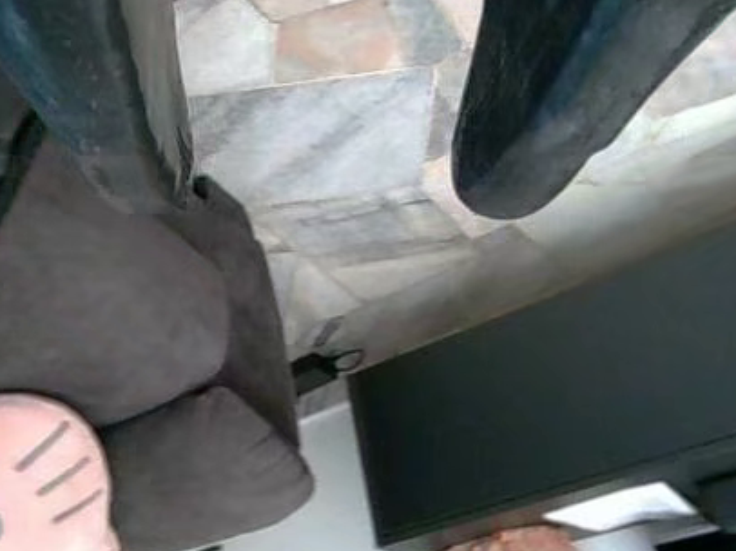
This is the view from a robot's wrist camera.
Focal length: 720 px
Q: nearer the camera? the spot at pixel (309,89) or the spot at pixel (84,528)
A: the spot at pixel (84,528)
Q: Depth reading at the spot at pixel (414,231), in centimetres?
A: about 135.1 centimeters
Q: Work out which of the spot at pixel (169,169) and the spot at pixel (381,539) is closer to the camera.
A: the spot at pixel (169,169)
